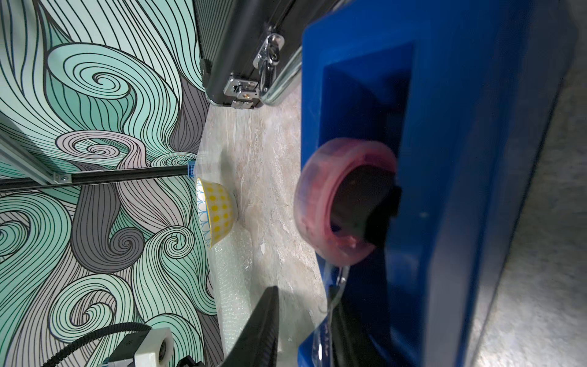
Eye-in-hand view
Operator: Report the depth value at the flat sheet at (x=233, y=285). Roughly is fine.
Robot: 41 centimeters
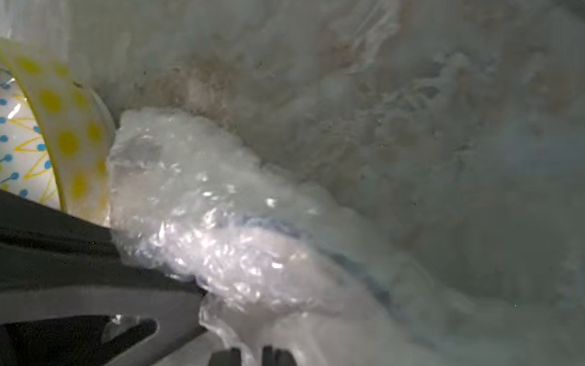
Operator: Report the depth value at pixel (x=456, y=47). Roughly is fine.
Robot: 13 centimeters
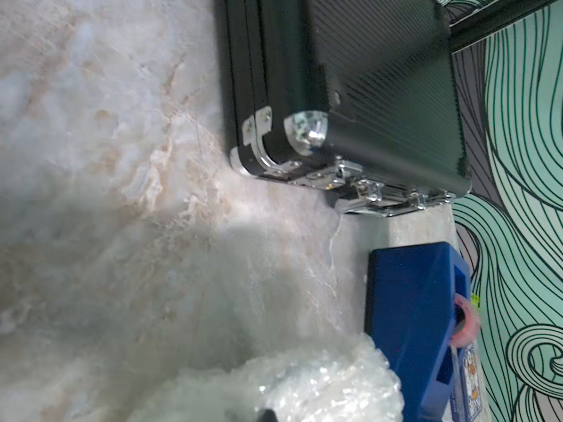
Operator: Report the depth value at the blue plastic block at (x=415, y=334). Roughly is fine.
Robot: 25 centimeters
